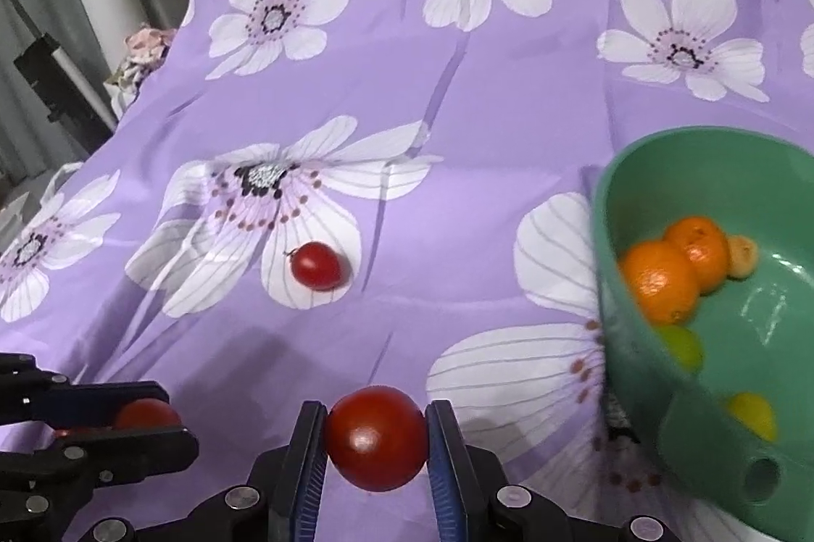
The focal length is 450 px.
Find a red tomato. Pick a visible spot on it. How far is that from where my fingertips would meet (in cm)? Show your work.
Where the fingertips would meet: at (380, 421), depth ≈ 12.9 cm
Red tomato: at (377, 430), depth ≈ 10.8 cm
Forward = object depth - fingertip depth = 10.8 - 12.9 = -2.1 cm
Right of the fingertips ≈ -0.1 cm
Down from the fingertips ≈ -0.4 cm
Total distance = √(forward² + right² + down²) = √((-2.1)² + (-0.1)² + (-0.4)²) = 2.1 cm
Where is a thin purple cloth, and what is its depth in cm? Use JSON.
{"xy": [413, 87], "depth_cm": 42.6}
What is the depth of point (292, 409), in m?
0.212
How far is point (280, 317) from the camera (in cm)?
25.7
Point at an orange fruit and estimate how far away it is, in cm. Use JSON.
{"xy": [699, 238], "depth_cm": 18.8}
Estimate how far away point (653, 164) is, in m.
0.190
